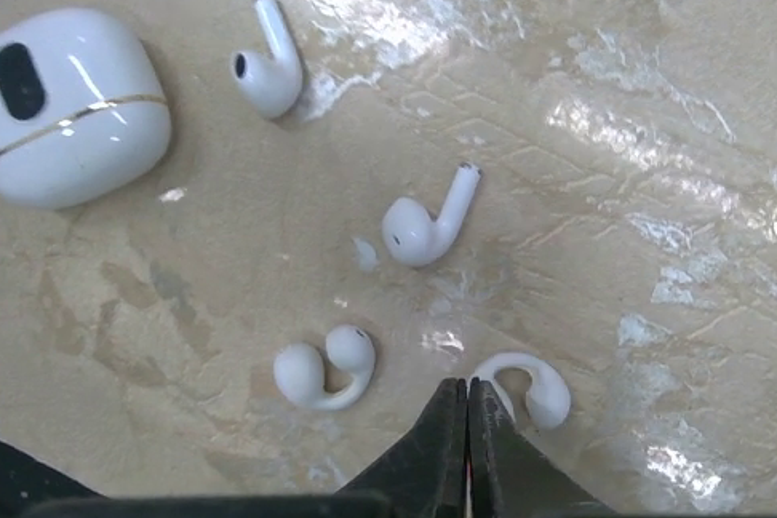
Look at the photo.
**Quick one: lateral offset from the jaws to the white charging case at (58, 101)? Give it in inches. Just the number. Positive means right.**
-4.0

**If the hand keeps moving straight where it points, how far until the fingertips are level with the white charging case? Give it in inches. Just the number.**
2.3

